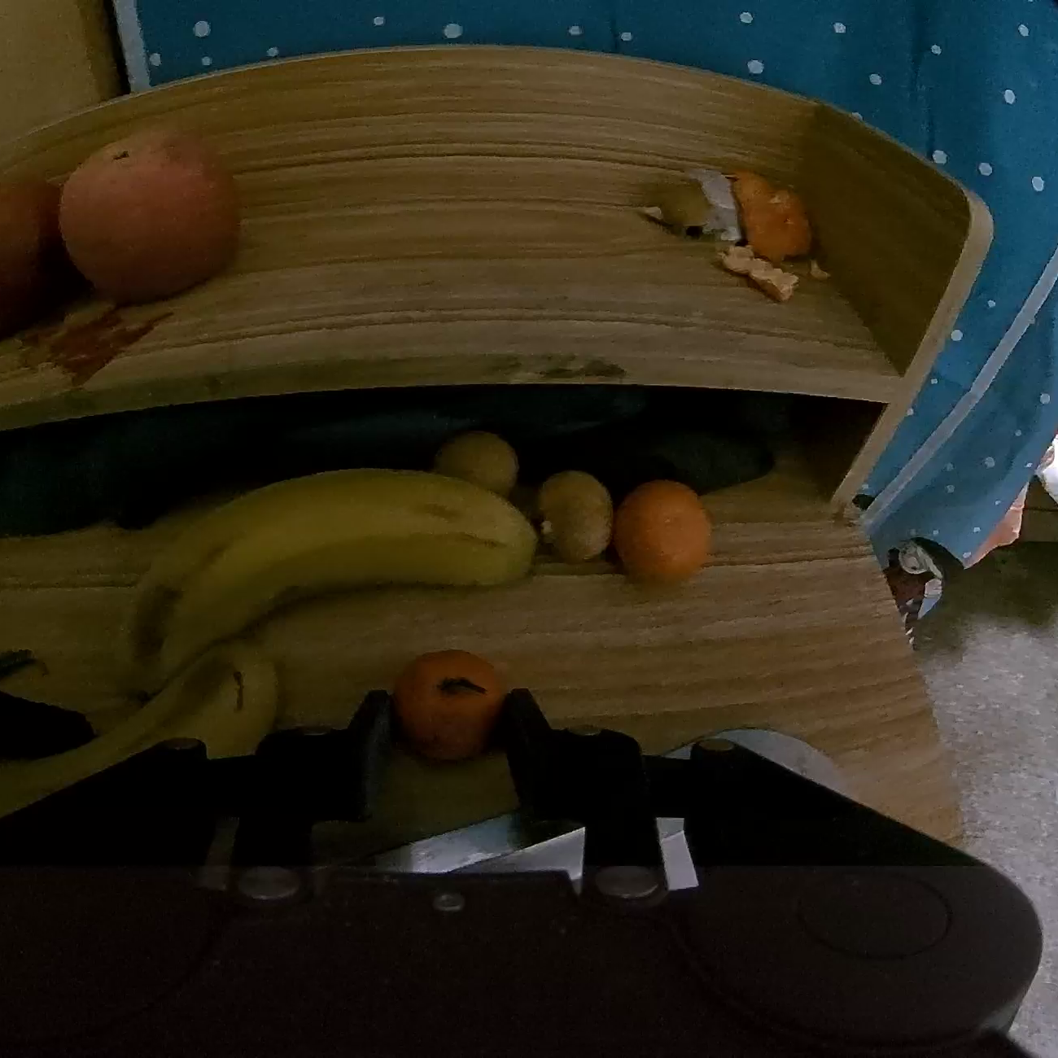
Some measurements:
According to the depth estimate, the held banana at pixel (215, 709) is 5.8in from the camera.
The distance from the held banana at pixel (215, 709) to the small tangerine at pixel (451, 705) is 2.5in.
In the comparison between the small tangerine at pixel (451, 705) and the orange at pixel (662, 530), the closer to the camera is the small tangerine.
